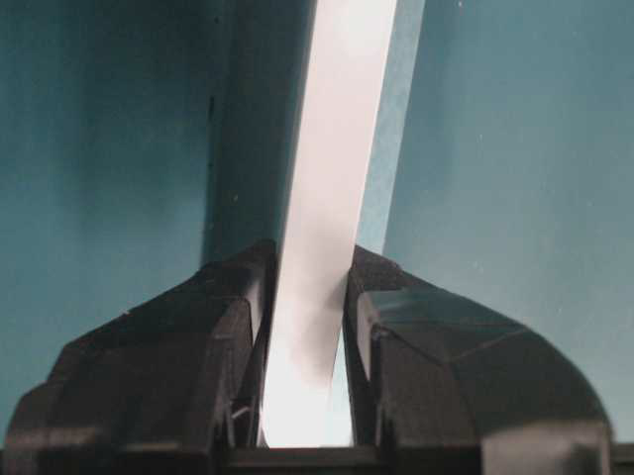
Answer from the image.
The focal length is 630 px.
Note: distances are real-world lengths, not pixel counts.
From point [508, 195] to point [440, 66] it is 1.7 inches.
The distance between the lens and point [584, 342] is 8.1 inches.
The straight-line distance between point [584, 342] and point [28, 338] is 7.0 inches.
